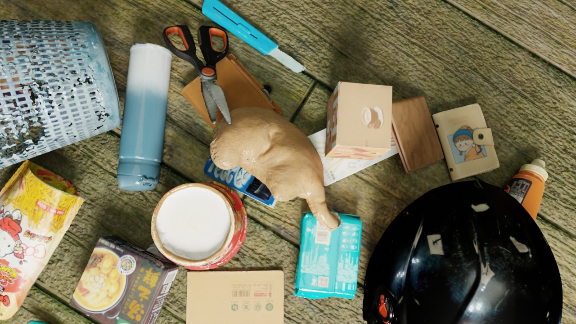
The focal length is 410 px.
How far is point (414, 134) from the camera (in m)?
0.64
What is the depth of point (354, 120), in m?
0.57
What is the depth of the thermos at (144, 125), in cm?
62.7
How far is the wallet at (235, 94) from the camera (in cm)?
65.8
